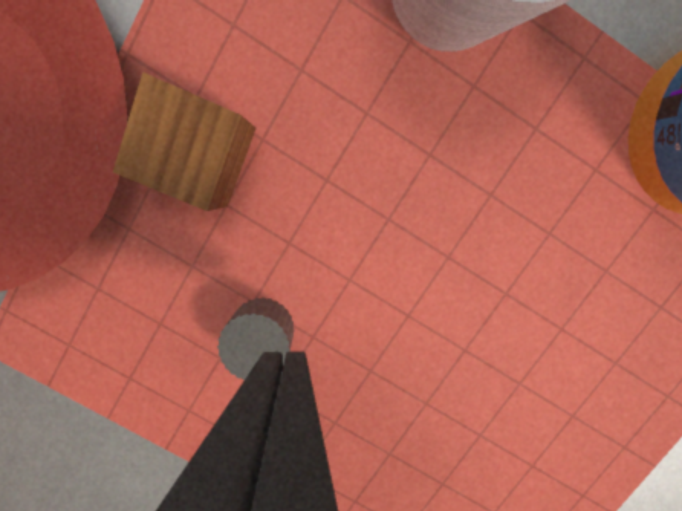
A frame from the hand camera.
- Am I supposed to move up or down in my camera frame to point at the block?
- up
- The cap or the plate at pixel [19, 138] — which is the hand nearer to?
- the cap
- How much should the claw move across and up or down to aim at the spot at pixel [80, 161]?
- left by 3.2 inches, then up by 2.4 inches
- By how much should the gripper move forward to bring its tips level with the block?
- 1.1 inches
- Is the block to the gripper's left or to its right?
- left
